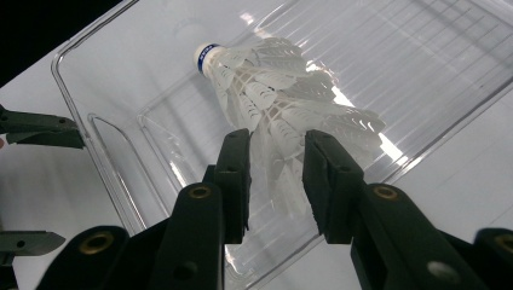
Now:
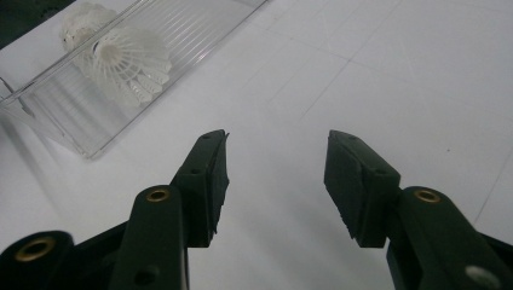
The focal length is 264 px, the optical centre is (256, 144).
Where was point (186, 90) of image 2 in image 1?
hidden
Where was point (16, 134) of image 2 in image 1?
[129, 188]
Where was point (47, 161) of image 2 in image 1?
hidden
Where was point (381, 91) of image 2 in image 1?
out of view
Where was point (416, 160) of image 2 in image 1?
out of view
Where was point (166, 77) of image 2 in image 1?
hidden
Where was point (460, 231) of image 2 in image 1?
on the gripper
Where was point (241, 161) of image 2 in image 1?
out of view
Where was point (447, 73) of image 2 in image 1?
out of view
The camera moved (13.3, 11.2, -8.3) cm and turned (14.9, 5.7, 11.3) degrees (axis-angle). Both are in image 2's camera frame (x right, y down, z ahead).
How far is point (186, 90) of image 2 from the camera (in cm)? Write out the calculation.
In image 1: hidden, so can't triangulate
Estimated depth ~ 23.8 cm
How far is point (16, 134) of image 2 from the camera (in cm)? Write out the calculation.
In image 1: (129, 188)
Lens distortion: small
With the camera's turn undone = (129, 188) rotated by (-14.9, -5.7, -11.3) degrees = (101, 300)
Parallax in y = 300 - 134 = 166 px
Pixels from centre = 300 - 144 = 156 px
Depth = (focal length * move down - pixels from centre * move ahead) / parallax = (264 * 11.2 - 156 * (-8.3)) / 166 = (2956.8 - (-1294.8)) / 166 = 4251.6 / 166 = 25.6 cm
